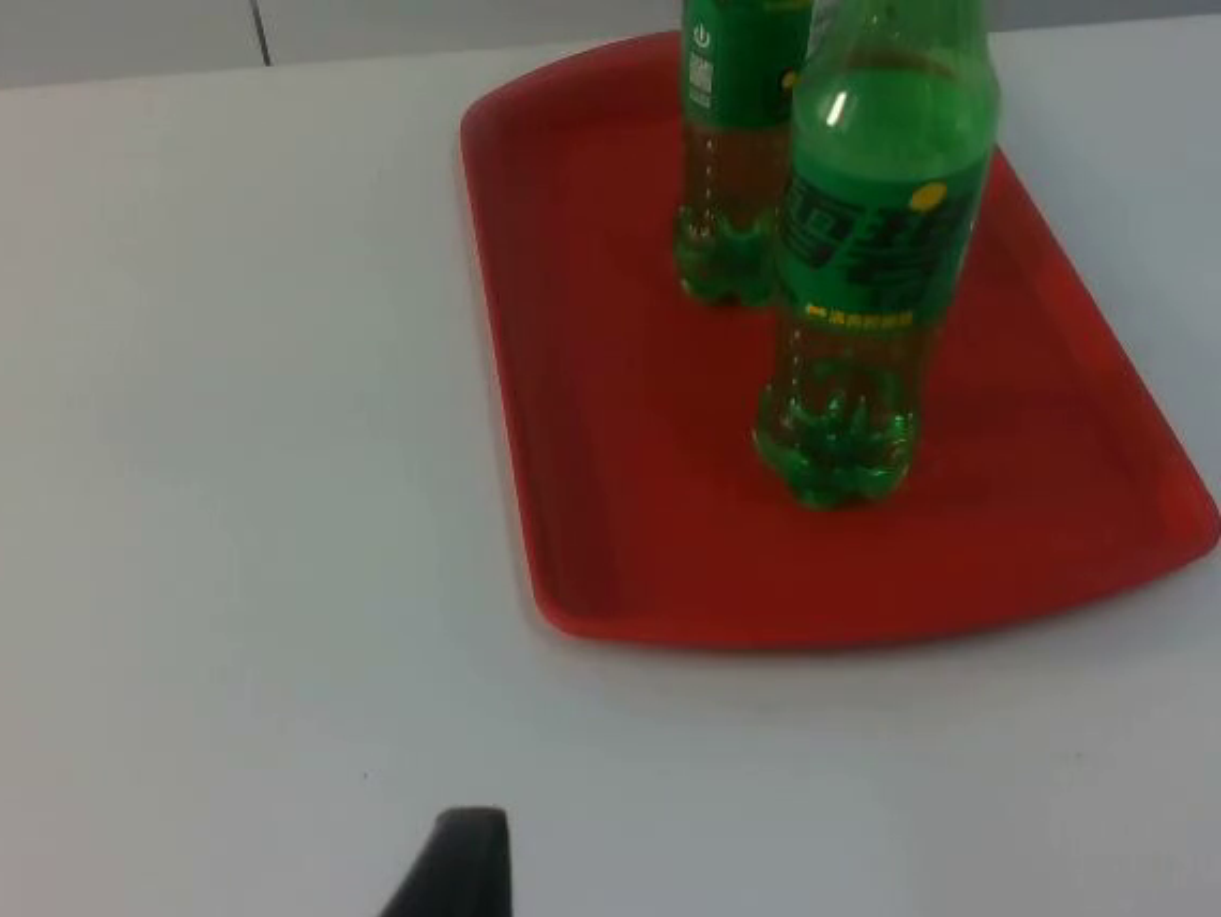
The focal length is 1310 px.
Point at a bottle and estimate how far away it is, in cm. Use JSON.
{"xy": [894, 114], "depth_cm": 38.4}
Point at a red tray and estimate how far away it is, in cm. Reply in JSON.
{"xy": [1052, 495], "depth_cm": 51.0}
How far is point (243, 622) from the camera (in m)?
0.486
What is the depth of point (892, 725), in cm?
45.0
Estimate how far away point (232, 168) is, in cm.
67.0
